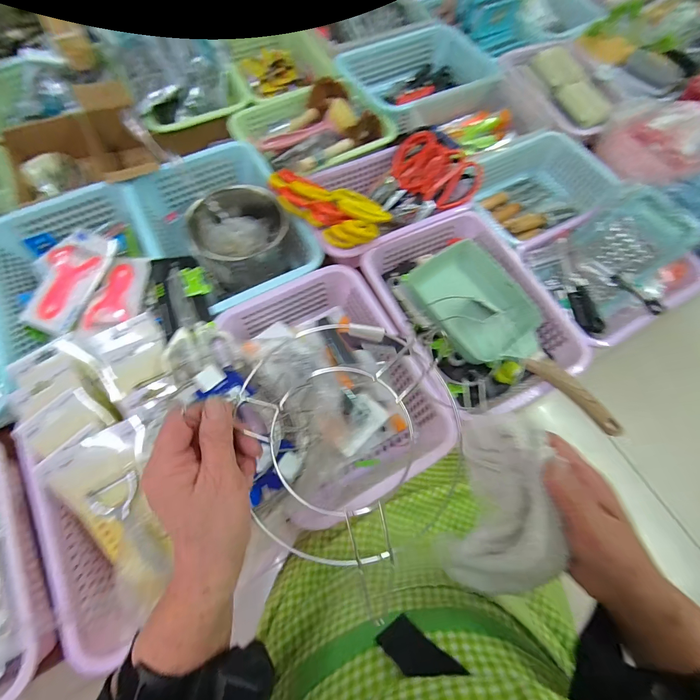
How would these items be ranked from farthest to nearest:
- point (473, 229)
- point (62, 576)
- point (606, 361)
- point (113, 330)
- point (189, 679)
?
point (606, 361) → point (473, 229) → point (113, 330) → point (62, 576) → point (189, 679)

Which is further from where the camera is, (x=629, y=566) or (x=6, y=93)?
(x=6, y=93)

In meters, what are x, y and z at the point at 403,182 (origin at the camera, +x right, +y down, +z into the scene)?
(0.107, -0.337, 0.684)

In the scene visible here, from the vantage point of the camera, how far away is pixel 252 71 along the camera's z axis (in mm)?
863

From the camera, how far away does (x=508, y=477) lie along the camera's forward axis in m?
0.263

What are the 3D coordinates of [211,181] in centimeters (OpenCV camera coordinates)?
(-27.8, -33.7, 68.4)

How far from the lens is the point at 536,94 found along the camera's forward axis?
776 mm

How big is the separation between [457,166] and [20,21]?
1.177 m

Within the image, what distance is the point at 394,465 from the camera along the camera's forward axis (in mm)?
523

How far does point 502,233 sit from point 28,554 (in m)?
0.819

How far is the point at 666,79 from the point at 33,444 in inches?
56.37

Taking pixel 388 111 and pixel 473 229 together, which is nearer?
pixel 473 229

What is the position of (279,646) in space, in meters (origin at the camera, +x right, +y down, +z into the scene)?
(-0.069, 0.289, 0.332)

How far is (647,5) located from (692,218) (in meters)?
0.829

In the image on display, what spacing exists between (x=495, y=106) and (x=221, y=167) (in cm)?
64.3

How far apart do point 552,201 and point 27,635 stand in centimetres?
108.3

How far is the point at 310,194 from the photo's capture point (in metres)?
0.601

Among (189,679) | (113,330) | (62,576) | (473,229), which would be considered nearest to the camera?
(189,679)

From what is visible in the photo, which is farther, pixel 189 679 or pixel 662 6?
pixel 662 6

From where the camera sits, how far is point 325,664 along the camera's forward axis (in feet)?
0.936

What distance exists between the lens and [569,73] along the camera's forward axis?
796 mm

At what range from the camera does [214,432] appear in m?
0.233

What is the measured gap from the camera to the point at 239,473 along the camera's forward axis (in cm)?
24.3
